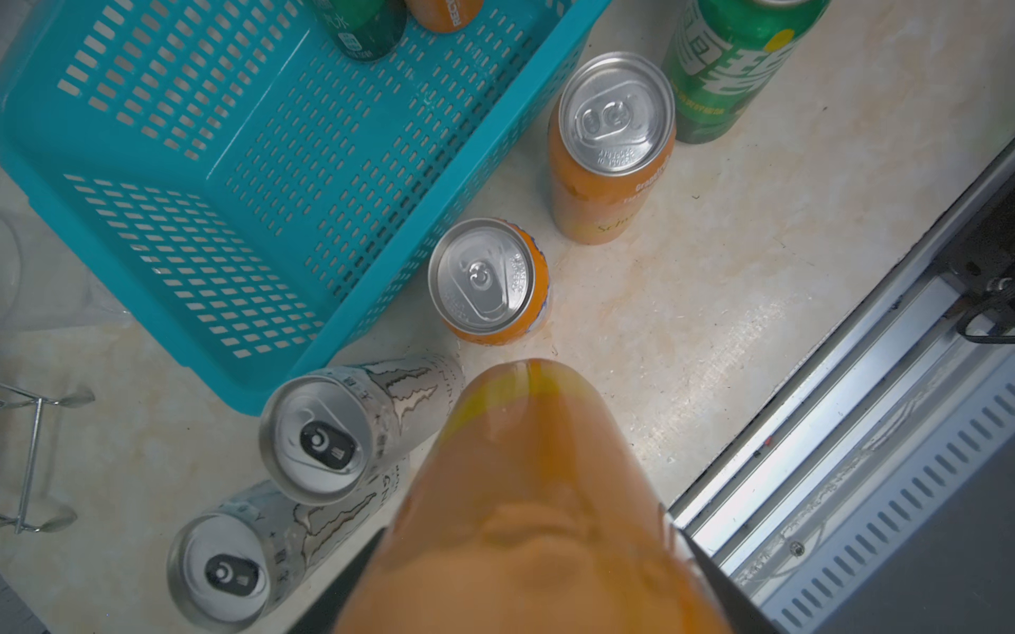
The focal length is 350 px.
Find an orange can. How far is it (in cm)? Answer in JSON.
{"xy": [611, 124], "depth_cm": 16.5}
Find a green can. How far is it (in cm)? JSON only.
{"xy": [735, 38], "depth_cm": 17.3}
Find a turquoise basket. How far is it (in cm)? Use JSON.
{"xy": [251, 175], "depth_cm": 30.2}
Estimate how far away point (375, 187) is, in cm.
29.0
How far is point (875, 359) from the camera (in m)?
0.261
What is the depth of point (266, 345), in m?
0.235
